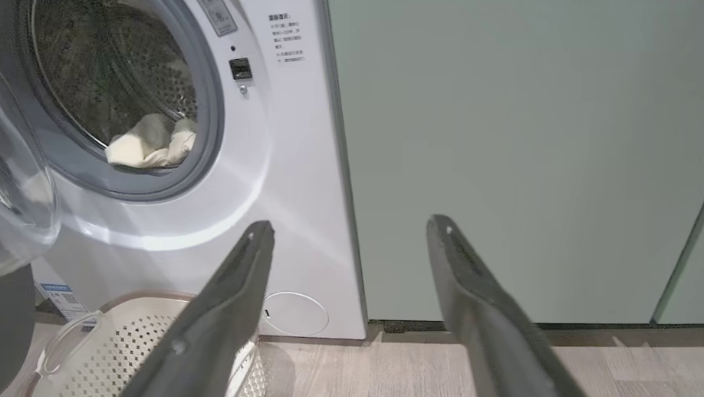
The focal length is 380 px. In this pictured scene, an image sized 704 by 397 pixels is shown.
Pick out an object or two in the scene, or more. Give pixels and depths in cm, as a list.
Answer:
- clothes (151,143): 60.1 cm
- basket (93,365): 59.3 cm

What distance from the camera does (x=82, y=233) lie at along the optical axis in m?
0.58

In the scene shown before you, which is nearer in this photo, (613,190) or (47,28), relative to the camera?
(613,190)

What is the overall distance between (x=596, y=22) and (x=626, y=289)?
385 millimetres

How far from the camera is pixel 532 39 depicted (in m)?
0.36

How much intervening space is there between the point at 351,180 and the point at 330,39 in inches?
6.59

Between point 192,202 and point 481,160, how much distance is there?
15.76 inches

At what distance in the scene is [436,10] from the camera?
1.151ft

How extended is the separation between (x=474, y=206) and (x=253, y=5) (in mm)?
341

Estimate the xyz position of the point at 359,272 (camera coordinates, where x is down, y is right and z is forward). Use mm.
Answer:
(111, 11, 572)

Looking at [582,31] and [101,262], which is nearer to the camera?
[582,31]

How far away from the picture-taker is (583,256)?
0.51 metres

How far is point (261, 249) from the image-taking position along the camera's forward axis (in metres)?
0.10

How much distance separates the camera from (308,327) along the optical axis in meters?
0.65

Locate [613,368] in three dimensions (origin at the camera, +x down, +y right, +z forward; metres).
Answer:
(0.275, 0.424, 0.607)

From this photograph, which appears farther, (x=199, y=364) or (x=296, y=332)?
(x=296, y=332)

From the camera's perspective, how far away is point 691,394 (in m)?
0.56

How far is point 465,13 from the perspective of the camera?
350 millimetres
